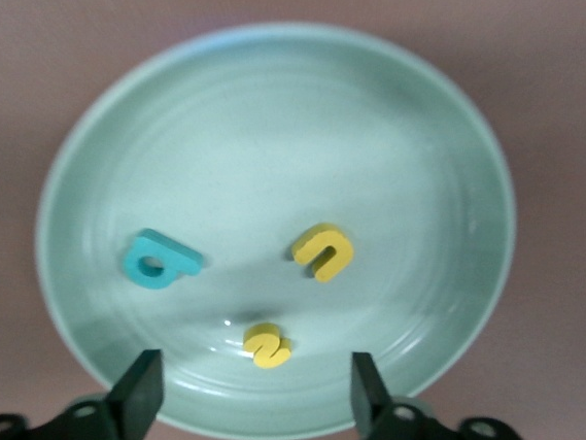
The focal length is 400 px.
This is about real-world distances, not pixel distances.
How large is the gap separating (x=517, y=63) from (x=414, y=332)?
0.134 metres

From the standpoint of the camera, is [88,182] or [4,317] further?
[4,317]

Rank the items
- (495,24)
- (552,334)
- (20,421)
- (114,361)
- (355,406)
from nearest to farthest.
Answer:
1. (20,421)
2. (355,406)
3. (495,24)
4. (114,361)
5. (552,334)

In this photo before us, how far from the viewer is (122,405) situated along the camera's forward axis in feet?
0.376

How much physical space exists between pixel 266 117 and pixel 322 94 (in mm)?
24

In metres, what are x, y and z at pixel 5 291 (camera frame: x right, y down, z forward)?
(-0.135, 0.033, 0.183)

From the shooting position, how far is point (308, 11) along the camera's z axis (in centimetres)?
15.0

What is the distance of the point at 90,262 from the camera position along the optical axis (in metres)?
0.167

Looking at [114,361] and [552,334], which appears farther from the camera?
[552,334]

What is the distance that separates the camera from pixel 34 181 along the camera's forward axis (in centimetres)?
16.3

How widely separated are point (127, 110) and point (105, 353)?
11.1 cm

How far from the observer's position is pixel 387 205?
0.601ft

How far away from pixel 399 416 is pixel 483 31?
5.79 inches

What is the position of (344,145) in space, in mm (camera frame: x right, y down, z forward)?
(22, -31, 169)

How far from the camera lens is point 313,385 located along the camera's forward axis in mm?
218

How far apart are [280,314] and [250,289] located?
0.022 m

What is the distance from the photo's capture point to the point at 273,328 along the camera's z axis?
20.2 centimetres

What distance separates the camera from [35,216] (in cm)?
17.0

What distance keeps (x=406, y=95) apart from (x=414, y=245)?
0.074 m

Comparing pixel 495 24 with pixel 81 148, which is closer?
pixel 81 148

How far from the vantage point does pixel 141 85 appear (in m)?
0.132

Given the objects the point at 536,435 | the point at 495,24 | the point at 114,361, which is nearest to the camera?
the point at 495,24

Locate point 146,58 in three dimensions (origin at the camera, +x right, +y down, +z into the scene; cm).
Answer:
(-5.5, -6.1, 15.0)
